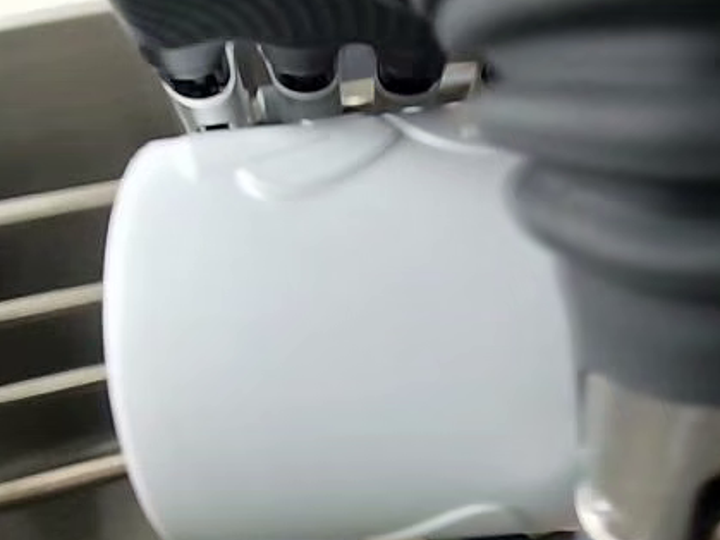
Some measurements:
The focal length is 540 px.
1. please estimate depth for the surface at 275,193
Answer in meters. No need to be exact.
0.08m
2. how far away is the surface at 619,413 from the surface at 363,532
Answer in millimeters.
45mm
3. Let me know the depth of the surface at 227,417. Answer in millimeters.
76mm
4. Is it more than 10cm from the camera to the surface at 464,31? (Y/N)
N
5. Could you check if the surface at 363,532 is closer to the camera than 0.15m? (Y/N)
Y
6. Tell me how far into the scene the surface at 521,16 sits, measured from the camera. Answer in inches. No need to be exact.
2in
